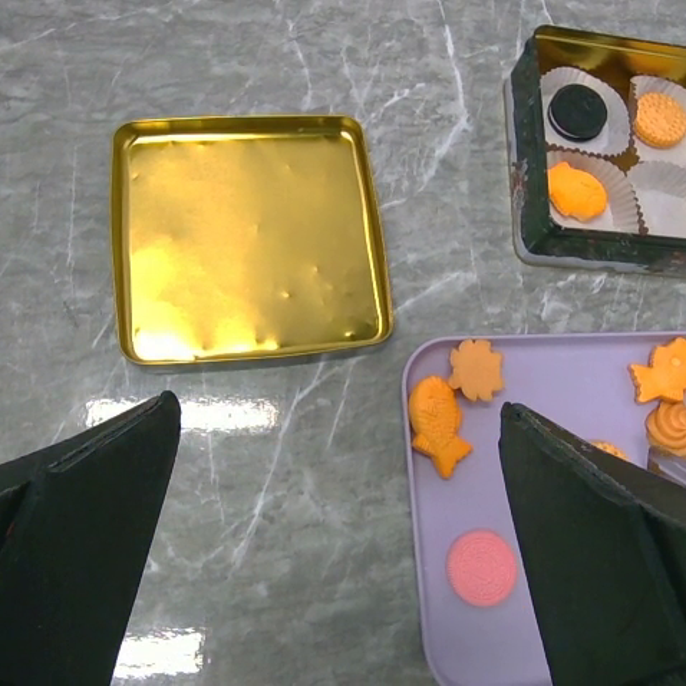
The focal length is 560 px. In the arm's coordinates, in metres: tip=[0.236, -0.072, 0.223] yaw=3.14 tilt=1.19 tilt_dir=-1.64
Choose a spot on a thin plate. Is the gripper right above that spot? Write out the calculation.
Thin plate: pixel (248, 240)
Going straight down, the gripper lands at: (291, 474)
Gap right in the image ~ -0.037 m
Gap up in the image ~ 0.156 m
Image right, in the arm's axes = (cos(yaw), sin(yaw)) = (cos(3.14), sin(3.14)) = (-1.000, 0.002)
Image up, in the arm's axes = (-sin(yaw), cos(yaw)) = (-0.002, -1.000)
Move = gap right * image right + gap up * image up = -0.037 * (-1.000, 0.002) + 0.156 * (-0.002, -1.000) = (0.037, -0.156) m
Target = tip + move = (0.236, -0.072) + (0.037, -0.156) = (0.273, -0.228) m
Distance to move = sqrt(0.037**2 + (-0.156)**2) = 0.160 m
Lined up (within 0.02 m)? 0.160 >= 0.02, so no
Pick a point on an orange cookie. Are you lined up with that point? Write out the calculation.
Orange cookie: pixel (659, 125)
Going straight down, the gripper lands at: (291, 474)
Gap right in the image ~ 0.279 m
Gap up in the image ~ 0.278 m
Image right, in the arm's axes = (cos(yaw), sin(yaw)) = (cos(3.14), sin(3.14)) = (-1.000, 0.002)
Image up, in the arm's axes = (-sin(yaw), cos(yaw)) = (-0.002, -1.000)
Move = gap right * image right + gap up * image up = 0.279 * (-1.000, 0.002) + 0.278 * (-0.002, -1.000) = (-0.280, -0.277) m
Target = tip + move = (0.236, -0.072) + (-0.280, -0.277) = (-0.044, -0.349) m
Distance to move = sqrt((-0.280)**2 + (-0.277)**2) = 0.394 m
Lined up (within 0.02 m)? 0.394 >= 0.02, so no
